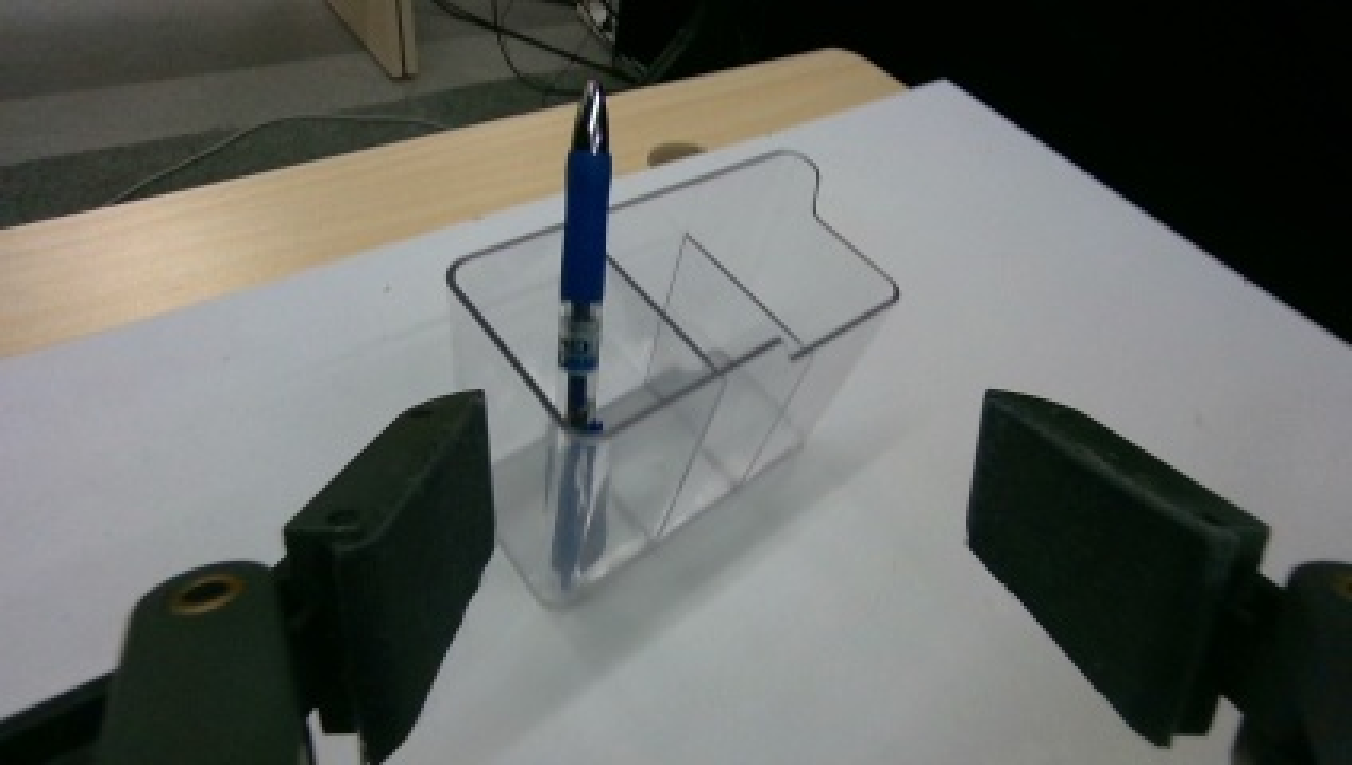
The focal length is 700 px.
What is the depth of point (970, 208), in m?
0.426
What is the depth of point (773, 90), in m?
0.512
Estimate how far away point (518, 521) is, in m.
0.202
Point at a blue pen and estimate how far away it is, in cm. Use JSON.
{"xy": [578, 514], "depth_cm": 17.5}
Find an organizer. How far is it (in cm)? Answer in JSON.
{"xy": [747, 301], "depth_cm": 21.7}
